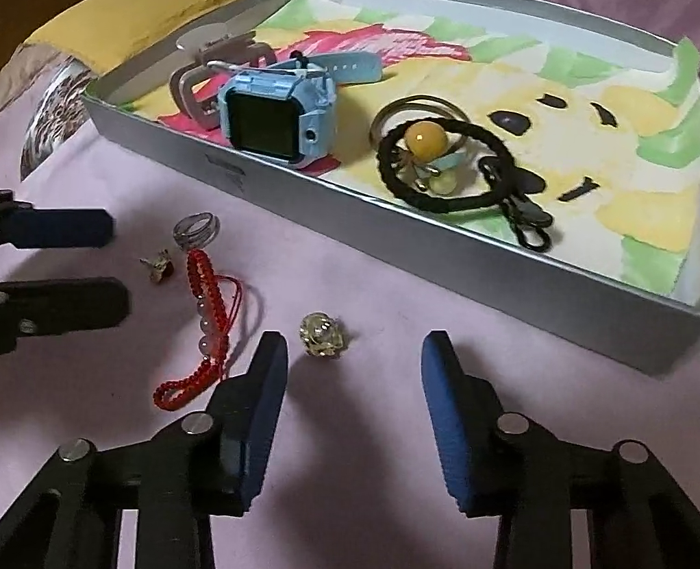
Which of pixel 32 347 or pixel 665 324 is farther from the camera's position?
pixel 32 347

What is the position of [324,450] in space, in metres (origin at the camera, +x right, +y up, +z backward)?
(-0.008, -0.050, -0.121)

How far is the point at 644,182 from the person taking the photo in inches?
6.18

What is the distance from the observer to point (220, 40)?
0.648 feet

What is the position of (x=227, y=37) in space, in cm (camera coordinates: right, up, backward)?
(-7.0, 13.7, -20.0)

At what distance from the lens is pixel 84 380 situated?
14.1cm

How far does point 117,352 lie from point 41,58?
2.12 m

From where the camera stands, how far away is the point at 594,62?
0.759 feet

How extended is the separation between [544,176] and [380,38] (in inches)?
7.06

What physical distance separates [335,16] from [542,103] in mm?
211

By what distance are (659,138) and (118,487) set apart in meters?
0.26

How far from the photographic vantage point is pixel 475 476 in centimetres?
6.9

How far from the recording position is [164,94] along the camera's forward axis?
0.26m

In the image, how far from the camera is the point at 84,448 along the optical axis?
69mm

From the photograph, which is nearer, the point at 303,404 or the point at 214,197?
the point at 303,404

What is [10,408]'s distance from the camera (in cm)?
13.4

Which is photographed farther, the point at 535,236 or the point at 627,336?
the point at 535,236

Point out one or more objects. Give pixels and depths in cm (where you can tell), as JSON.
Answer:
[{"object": "yellow bead", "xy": [426, 135], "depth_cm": 15.6}, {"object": "blue watch", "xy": [275, 118], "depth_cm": 16.7}, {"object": "grey tray", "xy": [457, 255], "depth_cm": 12.3}, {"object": "silver ring", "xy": [196, 229]}, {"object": "red bead bracelet", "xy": [207, 317]}, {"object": "small gold brooch", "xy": [160, 263], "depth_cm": 16.7}]
